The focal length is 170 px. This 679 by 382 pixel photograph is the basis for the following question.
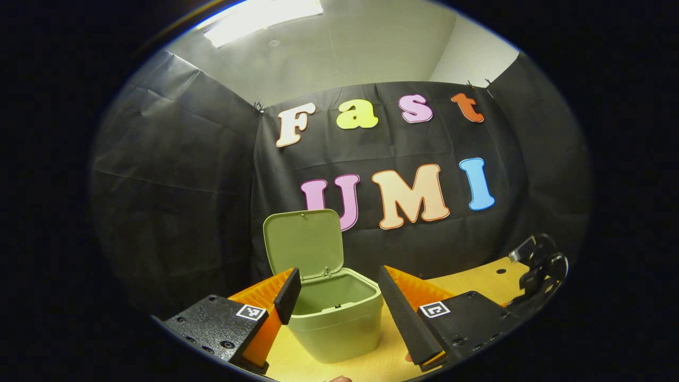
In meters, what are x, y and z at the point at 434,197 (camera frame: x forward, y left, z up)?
(0.635, -0.404, -0.020)

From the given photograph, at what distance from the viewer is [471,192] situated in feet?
1.905

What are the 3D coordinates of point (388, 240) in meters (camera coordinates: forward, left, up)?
(0.672, -0.208, -0.229)

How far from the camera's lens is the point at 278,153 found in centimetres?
87.0

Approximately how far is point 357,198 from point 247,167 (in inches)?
25.00

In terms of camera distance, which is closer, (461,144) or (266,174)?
(461,144)

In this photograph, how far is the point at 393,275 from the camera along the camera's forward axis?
0.115 m

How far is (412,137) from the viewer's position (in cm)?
70.7

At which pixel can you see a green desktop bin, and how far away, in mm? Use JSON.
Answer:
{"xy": [339, 318], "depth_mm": 191}

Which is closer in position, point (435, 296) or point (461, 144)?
point (435, 296)

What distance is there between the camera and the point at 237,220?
2.324 ft

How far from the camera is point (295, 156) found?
83.6 cm

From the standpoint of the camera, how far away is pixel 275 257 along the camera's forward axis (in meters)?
0.323

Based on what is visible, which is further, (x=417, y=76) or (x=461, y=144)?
(x=417, y=76)

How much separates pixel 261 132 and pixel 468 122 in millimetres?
1234

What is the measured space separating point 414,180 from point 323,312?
0.648m

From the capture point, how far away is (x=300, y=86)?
136.9 centimetres

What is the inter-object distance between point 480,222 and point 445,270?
11.93 inches
